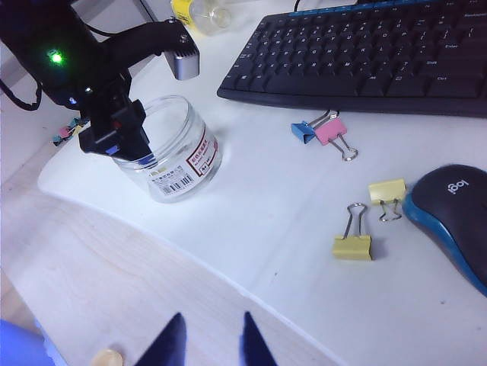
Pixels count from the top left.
left or right to line up w/ the keyboard at 399,56?
right
how far do I still have to push forward to be even with the keyboard at 399,56
about 27.5 cm
Camera-to-mouse at 445,203 range?
about 20.7 cm
the yellow binder clip at 354,247 less than 8 cm from the end effector fingertips
Write 1 for yes and 0 for no.
0
vertical offset, wrist-cam image, gripper line to the keyboard at 399,56
up 1.2 cm
